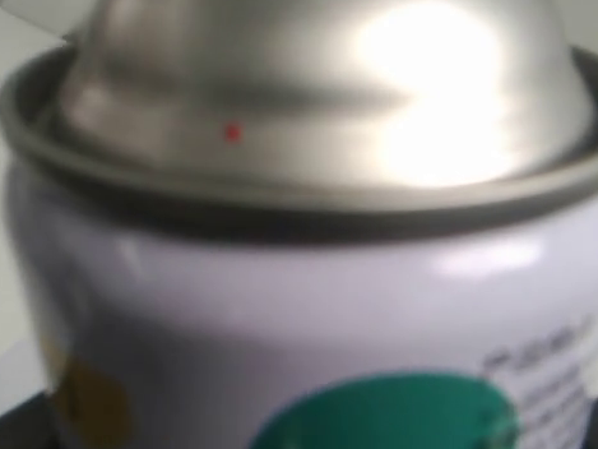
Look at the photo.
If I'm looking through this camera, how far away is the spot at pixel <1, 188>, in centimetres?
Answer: Somewhere near 58.3 centimetres.
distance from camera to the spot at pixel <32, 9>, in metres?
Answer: About 0.775 metres.
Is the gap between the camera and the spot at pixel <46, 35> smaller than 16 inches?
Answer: nope
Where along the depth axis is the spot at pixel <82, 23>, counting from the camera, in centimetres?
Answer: Somewhere near 72.5 centimetres.
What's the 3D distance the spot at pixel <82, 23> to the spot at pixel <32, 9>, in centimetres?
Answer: 9.7 centimetres or so.
